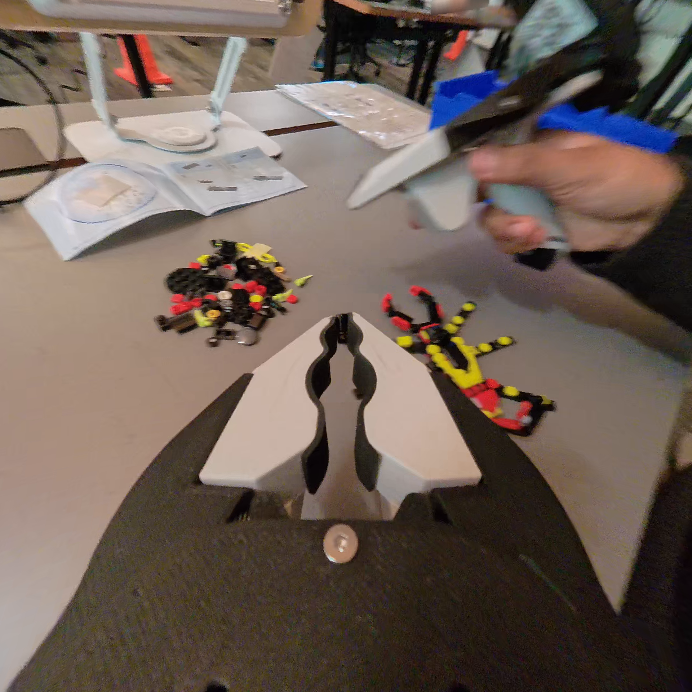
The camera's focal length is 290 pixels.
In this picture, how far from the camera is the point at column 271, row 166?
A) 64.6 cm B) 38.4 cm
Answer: B) 38.4 cm
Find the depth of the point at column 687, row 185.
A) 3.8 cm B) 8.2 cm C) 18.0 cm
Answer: C) 18.0 cm
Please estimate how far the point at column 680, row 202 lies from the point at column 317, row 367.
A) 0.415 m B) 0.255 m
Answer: B) 0.255 m
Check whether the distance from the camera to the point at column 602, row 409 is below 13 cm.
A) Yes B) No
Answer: B) No
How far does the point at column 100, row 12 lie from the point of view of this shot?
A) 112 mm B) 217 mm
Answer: B) 217 mm
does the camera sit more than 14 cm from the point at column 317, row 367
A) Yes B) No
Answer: B) No
